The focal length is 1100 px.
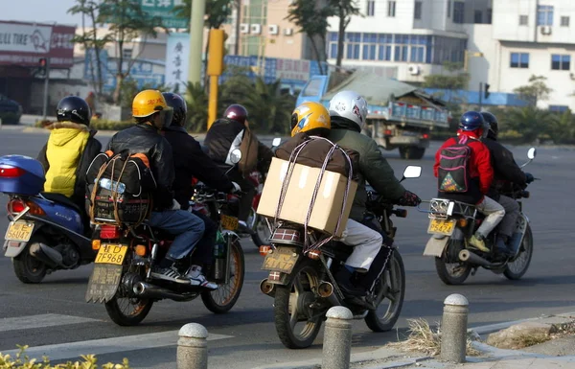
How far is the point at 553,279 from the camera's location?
39.2ft

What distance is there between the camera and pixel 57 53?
64.9 metres

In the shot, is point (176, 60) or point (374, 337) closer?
point (374, 337)

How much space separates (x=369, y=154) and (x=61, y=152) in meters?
3.27

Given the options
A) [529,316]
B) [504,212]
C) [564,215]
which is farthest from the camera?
[564,215]

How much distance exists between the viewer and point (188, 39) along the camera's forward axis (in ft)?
163

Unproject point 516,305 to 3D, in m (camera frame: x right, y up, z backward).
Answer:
(2.06, -1.09, -9.95)

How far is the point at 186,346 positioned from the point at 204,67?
4955 centimetres

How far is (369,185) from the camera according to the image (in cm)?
841

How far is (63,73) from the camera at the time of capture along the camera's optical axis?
68375 mm

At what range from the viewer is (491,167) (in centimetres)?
1105

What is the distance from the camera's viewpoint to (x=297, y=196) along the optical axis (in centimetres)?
729

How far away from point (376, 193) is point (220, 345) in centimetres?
173

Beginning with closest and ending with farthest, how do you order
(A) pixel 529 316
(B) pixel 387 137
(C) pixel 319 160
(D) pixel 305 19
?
(C) pixel 319 160, (A) pixel 529 316, (B) pixel 387 137, (D) pixel 305 19

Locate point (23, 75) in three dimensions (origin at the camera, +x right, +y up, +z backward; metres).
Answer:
(-15.48, 6.40, -64.62)

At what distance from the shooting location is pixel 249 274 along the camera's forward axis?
36.4ft

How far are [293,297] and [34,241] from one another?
308cm

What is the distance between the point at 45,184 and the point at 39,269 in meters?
0.76

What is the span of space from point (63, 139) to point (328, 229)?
11.4 feet

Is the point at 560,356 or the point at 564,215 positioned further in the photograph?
the point at 564,215

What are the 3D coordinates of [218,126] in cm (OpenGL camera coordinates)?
(-77, 65, -1221)

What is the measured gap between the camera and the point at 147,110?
791 centimetres
